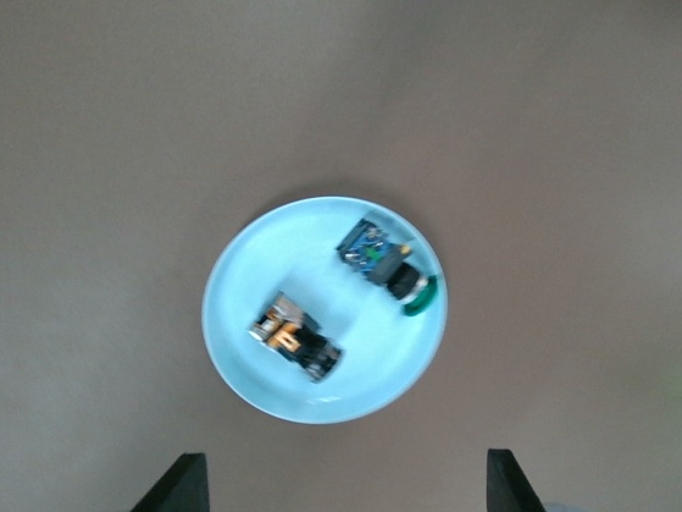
The approach depth from the fingertips to the pale blue round plate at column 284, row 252 is about 19.6 cm.
Centering the tool tip on the pale blue round plate calls for a sideways translation of 6.1 cm left.
